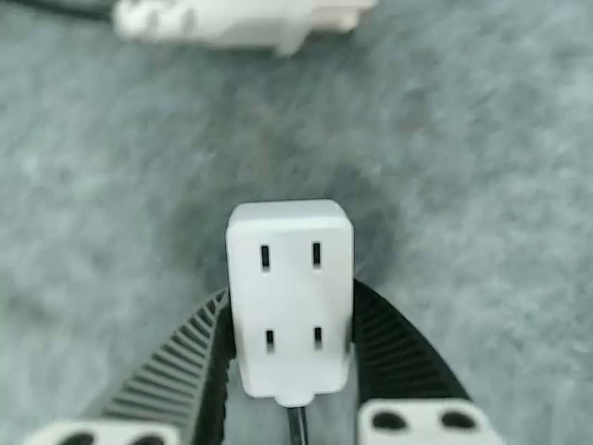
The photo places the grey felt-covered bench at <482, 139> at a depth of 11.3 centimeters.
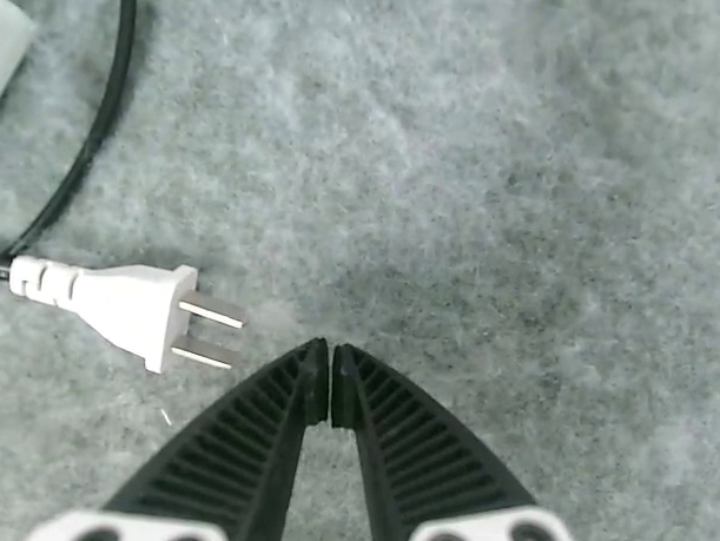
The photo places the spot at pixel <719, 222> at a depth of 14.3 centimeters.
